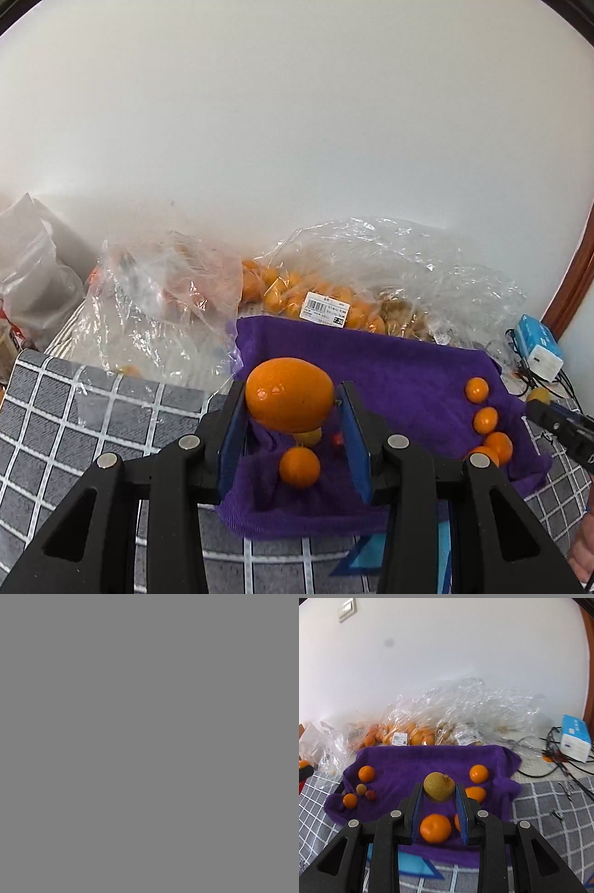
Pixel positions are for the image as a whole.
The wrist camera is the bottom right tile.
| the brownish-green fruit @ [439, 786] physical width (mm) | 26 |
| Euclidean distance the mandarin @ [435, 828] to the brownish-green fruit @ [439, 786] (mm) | 87 |
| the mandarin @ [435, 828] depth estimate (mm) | 160 |
